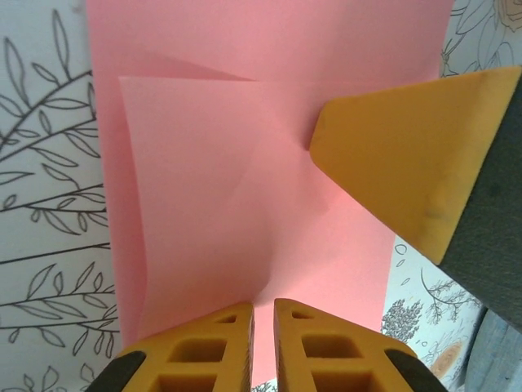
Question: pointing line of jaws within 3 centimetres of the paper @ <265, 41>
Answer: No.

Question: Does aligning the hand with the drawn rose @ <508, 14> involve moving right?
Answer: Yes.

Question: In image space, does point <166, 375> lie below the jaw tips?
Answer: Yes.

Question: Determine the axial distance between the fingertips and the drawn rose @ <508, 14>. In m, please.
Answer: About 0.059 metres.

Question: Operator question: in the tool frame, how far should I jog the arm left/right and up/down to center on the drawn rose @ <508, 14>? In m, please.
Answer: Right: 0.085 metres, up: 0.081 metres.

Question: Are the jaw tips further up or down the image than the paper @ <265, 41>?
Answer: Down.

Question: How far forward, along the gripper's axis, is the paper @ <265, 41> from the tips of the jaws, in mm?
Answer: About 6 millimetres.

